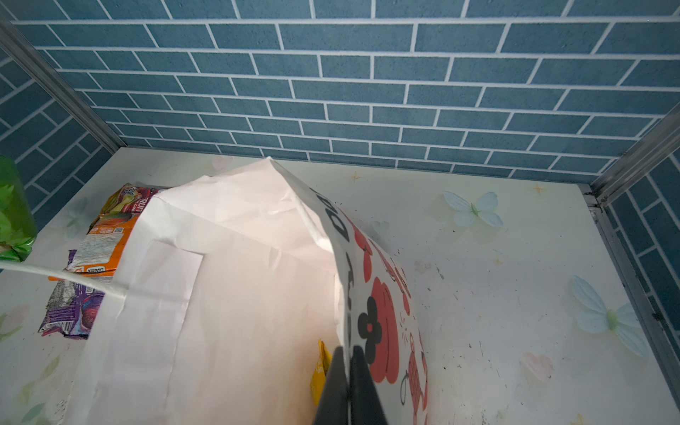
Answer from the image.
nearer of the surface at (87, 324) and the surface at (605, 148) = The surface at (87, 324)
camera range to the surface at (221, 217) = 203 mm
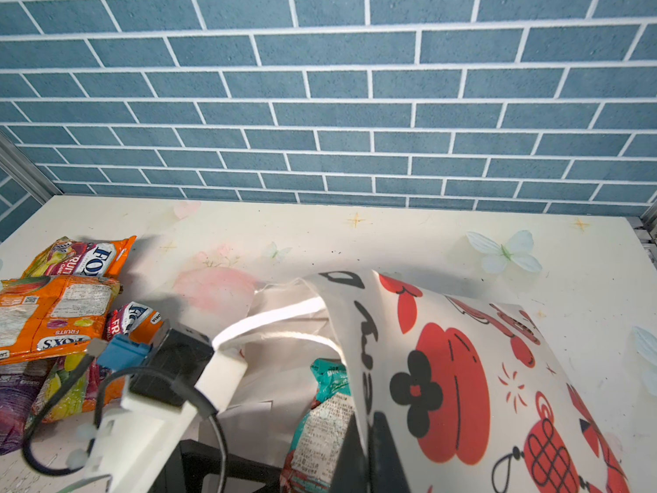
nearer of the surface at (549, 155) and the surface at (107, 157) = The surface at (549, 155)
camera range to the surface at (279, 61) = 429 mm
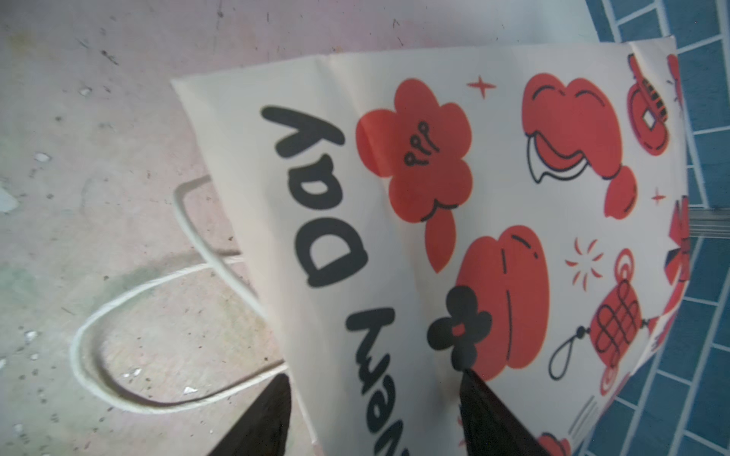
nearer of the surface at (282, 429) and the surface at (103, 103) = The surface at (282, 429)
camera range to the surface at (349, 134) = 81 mm
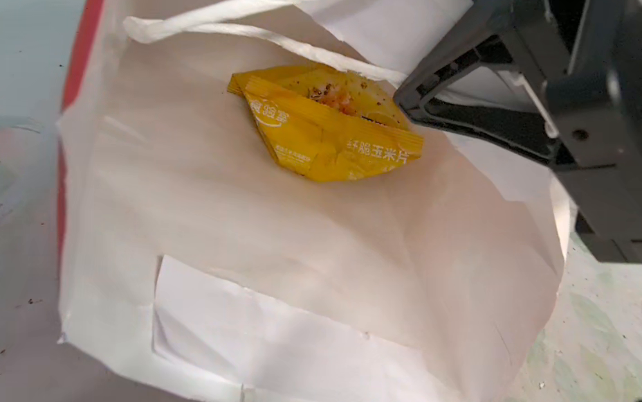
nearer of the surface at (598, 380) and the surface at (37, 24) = The surface at (598, 380)
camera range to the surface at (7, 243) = 339 mm
